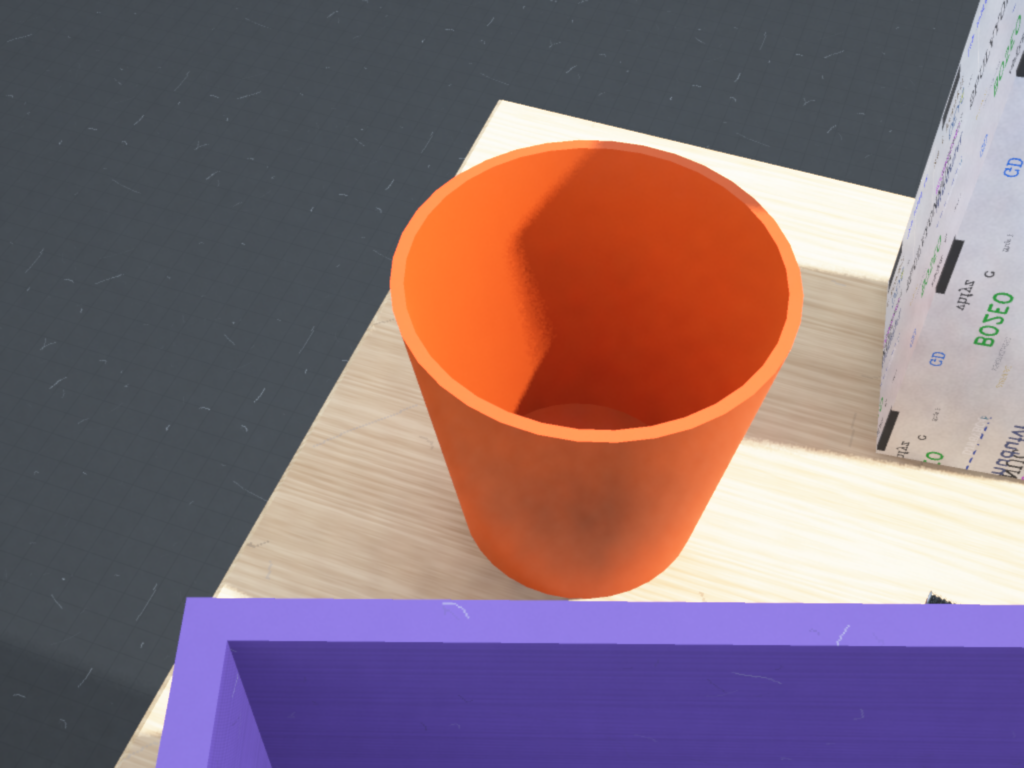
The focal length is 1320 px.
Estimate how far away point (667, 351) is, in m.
0.35
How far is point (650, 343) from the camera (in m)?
0.35
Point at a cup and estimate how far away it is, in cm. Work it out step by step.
Position in the image: (592, 342)
Opposite edges: (545, 143), (684, 544)
Size in pixels = √((684 - 545)² + (544 - 143)²) = 424 px
True size ≈ 10.5 cm
Distance from the camera = focal length × true size / size in pixels = 1320 × 10.5 / 424 = 32.7 cm
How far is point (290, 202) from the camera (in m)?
1.32
